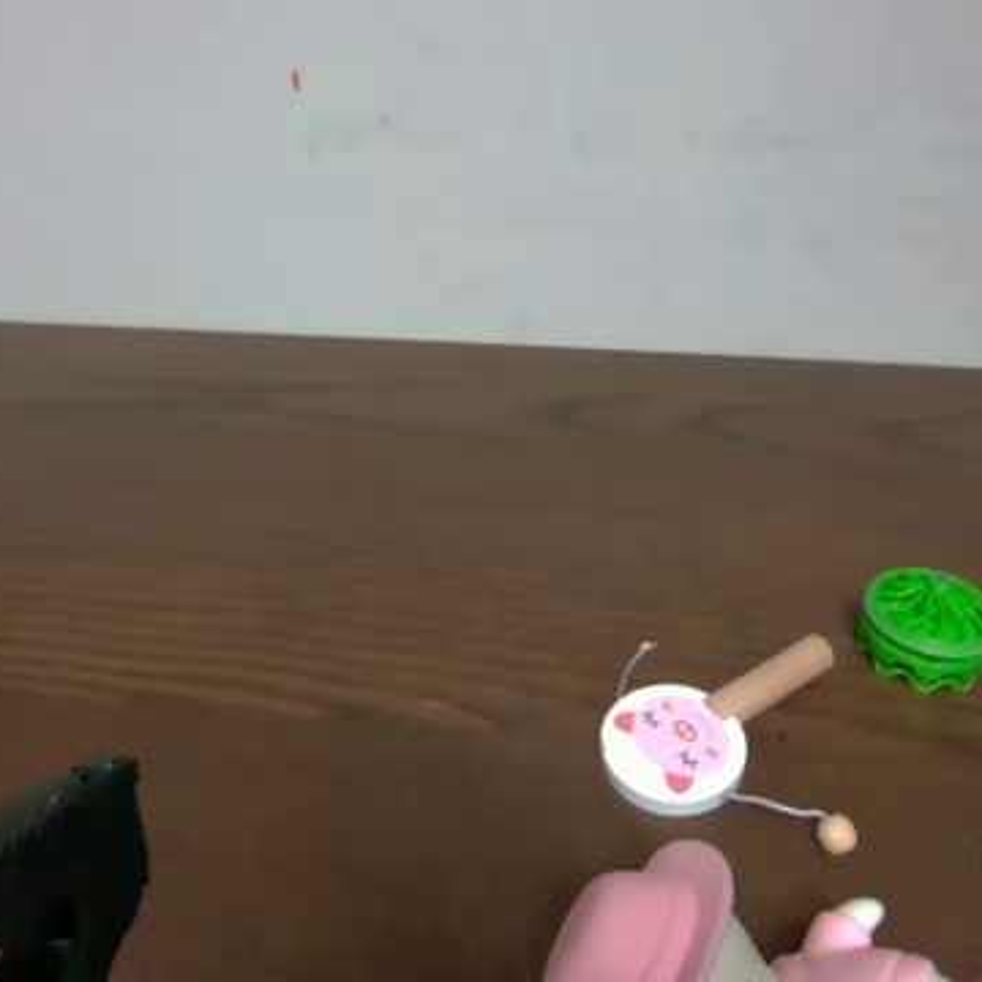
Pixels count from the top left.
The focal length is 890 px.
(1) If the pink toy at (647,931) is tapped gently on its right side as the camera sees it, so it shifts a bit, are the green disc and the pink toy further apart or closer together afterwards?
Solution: further apart
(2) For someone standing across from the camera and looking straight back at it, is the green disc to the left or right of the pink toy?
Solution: left
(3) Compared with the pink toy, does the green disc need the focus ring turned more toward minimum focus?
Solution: no
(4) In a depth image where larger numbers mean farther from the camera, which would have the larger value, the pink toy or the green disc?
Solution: the green disc
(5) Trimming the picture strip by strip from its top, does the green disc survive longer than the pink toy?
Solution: no
